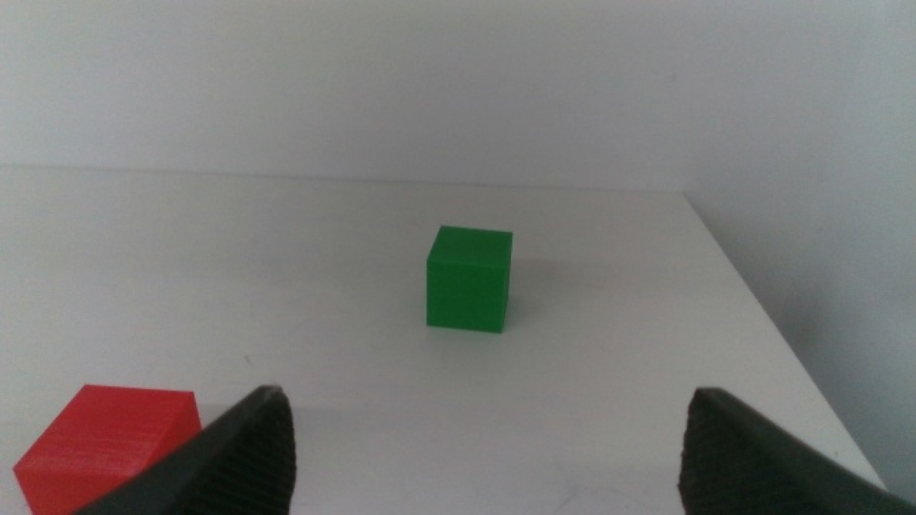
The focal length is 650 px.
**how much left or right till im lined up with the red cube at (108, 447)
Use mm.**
I'd say 151 mm left.

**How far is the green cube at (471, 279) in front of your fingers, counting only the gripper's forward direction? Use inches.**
11.1 in or so.

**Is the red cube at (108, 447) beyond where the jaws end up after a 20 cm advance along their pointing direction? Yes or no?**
No

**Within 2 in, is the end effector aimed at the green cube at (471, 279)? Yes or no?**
No

